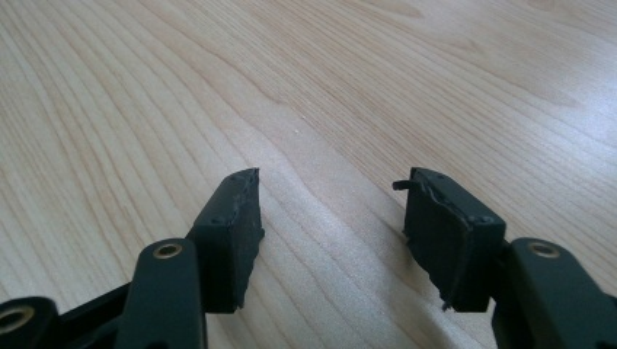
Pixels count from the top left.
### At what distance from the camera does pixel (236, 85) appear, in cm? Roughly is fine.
~14 cm.

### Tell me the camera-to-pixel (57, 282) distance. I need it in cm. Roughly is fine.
~10 cm.

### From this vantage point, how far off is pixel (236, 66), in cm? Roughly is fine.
~15 cm.

